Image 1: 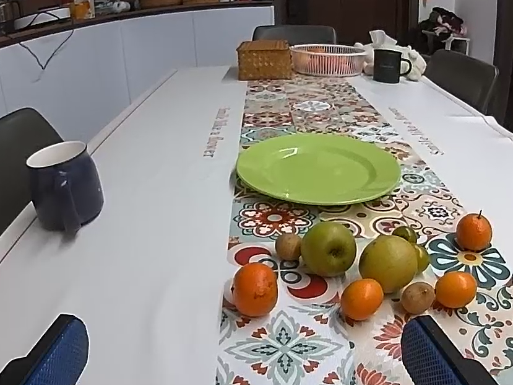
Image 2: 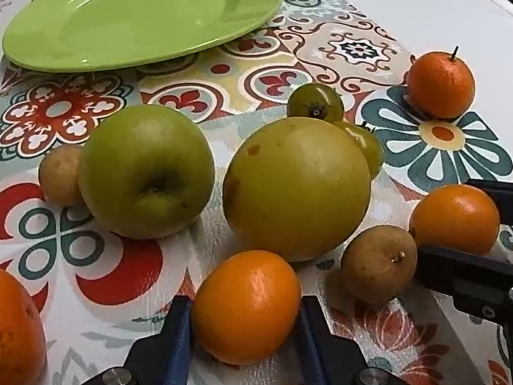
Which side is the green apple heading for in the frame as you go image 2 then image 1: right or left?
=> right
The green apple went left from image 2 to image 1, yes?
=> no
